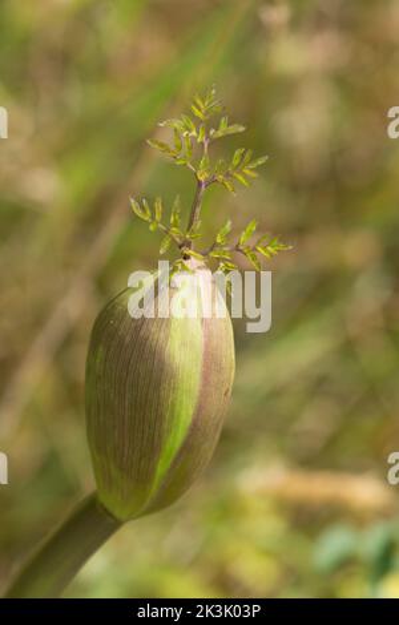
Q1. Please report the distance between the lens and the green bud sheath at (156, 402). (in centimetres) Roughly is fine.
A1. 35cm

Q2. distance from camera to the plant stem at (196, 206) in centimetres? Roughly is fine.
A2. 33cm

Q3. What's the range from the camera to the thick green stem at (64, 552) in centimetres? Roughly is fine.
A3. 38cm

